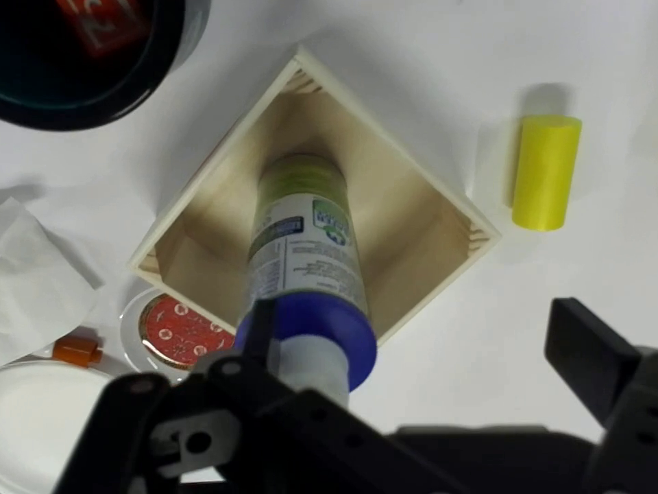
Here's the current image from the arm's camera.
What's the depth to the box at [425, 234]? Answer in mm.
301 millimeters.
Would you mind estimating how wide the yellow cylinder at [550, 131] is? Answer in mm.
28 millimeters.
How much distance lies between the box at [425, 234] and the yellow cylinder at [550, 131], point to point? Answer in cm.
8.7 centimeters.
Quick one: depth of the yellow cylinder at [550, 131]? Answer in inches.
10.5 inches.
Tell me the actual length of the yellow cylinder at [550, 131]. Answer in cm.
6.5 centimeters.
